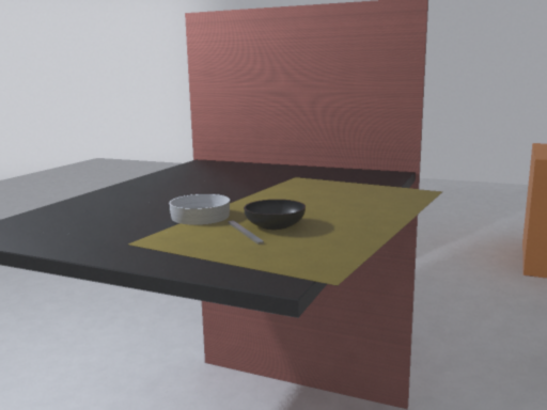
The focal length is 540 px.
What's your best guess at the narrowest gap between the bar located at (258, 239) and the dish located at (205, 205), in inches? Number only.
0.9
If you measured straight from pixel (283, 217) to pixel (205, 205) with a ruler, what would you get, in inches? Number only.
10.5
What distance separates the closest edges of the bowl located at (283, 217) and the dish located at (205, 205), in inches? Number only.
2.1
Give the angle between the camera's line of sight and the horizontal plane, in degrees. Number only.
15
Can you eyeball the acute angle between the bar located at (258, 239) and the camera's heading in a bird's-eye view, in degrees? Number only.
25
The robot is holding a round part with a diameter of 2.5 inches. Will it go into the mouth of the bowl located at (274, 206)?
Yes.
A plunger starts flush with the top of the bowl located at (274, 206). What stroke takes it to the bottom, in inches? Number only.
1.5
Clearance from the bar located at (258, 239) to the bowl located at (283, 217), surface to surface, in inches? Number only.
0.7
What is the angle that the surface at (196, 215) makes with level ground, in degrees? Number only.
87
